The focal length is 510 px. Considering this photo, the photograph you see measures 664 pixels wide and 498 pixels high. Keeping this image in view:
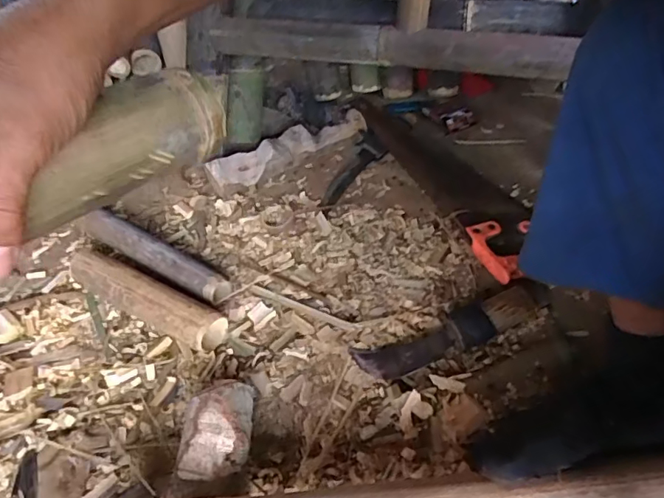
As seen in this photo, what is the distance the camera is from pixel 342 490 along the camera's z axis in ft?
1.543

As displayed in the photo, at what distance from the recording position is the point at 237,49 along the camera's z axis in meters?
0.838

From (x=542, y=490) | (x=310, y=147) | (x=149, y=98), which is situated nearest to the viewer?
(x=149, y=98)

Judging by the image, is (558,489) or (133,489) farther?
(133,489)

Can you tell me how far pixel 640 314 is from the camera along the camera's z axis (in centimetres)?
45.6

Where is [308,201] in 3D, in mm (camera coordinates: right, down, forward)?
(-41, -82, 866)

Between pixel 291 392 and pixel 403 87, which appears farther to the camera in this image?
pixel 403 87

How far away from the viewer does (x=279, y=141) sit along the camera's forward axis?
3.023 feet

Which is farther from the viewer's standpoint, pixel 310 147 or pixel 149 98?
pixel 310 147

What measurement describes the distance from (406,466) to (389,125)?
0.593 metres

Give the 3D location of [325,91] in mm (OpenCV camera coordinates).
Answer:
(-13, -330, 1060)

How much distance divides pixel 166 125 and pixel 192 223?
0.563 metres

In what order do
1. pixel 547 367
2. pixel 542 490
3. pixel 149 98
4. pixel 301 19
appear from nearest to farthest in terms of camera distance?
pixel 149 98 < pixel 542 490 < pixel 547 367 < pixel 301 19

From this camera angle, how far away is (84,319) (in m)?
0.723

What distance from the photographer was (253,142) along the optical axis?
0.948 meters

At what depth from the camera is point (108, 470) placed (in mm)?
573

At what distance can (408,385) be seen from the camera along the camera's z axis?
0.621 m

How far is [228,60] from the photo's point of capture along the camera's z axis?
0.876 m

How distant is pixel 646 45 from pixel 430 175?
0.539 metres

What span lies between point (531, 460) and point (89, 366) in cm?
54.0

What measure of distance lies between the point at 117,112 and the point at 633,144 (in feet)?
1.051

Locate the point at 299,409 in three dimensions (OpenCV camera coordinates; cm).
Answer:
(-3.8, 19.0, 61.0)

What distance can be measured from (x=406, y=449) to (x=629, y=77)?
1.397ft
